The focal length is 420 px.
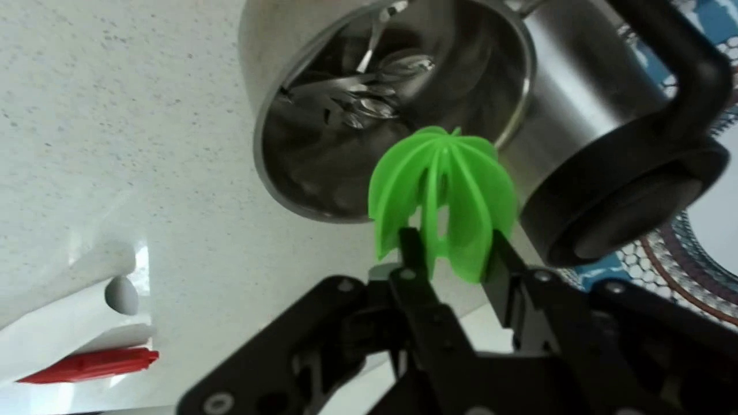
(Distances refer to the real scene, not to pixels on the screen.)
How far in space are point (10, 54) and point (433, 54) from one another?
26.0cm

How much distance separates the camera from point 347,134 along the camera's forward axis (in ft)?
1.18

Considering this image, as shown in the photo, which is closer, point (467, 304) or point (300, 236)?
point (300, 236)

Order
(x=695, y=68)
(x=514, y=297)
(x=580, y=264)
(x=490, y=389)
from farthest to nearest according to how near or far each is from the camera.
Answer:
(x=580, y=264) > (x=695, y=68) > (x=514, y=297) > (x=490, y=389)

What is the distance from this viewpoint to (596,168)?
0.855 feet

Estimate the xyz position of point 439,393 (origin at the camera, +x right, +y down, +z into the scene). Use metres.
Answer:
(0.012, 0.032, 0.073)

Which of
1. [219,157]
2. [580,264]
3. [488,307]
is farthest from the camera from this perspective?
[488,307]

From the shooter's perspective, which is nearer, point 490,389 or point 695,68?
point 490,389

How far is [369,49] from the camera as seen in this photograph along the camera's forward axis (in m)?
0.28

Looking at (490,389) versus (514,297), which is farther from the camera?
(514,297)

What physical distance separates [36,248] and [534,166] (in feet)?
1.34

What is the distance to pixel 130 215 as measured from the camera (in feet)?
1.21

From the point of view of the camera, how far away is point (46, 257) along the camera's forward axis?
374mm

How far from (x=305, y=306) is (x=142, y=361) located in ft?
1.73

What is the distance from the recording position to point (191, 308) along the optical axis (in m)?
0.52

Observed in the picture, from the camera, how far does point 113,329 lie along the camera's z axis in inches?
19.57

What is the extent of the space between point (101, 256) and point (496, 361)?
1.357 ft

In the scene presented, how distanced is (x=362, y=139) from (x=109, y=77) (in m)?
0.19

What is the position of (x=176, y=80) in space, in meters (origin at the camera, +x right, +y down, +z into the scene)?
(-0.133, -0.087, 0.288)

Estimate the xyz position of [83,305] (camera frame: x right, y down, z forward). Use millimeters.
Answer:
(-283, 95, 416)

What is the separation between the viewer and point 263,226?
0.44 metres

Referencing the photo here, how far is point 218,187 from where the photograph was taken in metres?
0.38

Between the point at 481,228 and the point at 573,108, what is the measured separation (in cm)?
17.2
